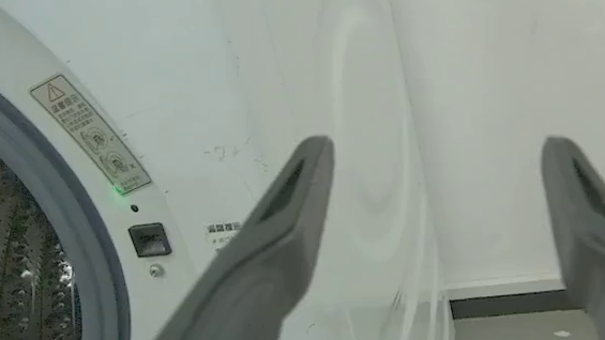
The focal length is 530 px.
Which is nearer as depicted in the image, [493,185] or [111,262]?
[111,262]

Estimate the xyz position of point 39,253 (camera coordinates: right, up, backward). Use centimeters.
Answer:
(-33.1, -10.5, -77.6)

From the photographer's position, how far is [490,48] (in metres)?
0.72

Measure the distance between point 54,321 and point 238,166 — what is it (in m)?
0.56

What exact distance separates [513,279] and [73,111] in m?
0.73

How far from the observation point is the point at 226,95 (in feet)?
0.94

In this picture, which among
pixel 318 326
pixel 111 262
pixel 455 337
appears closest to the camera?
pixel 318 326

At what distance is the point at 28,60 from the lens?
340 mm

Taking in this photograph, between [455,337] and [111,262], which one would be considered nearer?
[111,262]

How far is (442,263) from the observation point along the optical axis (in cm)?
87.6

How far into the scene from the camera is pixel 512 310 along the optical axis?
87.1cm

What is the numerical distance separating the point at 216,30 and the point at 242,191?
0.09 m

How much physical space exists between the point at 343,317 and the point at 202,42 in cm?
21.2

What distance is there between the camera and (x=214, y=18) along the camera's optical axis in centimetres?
27.3

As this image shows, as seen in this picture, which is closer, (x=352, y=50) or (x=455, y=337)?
(x=352, y=50)

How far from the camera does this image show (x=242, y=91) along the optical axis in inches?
11.21

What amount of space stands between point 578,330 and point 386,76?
0.54 meters

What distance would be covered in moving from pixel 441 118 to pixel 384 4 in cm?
21.4

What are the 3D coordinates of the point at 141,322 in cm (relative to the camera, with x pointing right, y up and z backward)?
(-10.6, -10.3, -40.2)

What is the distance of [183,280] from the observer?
37.2 cm

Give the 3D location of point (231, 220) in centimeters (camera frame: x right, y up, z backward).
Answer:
(-3.8, -2.8, -31.8)

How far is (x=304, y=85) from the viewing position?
0.36 m

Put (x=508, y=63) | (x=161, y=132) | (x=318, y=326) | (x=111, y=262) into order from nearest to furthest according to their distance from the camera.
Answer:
(x=161, y=132) → (x=318, y=326) → (x=111, y=262) → (x=508, y=63)
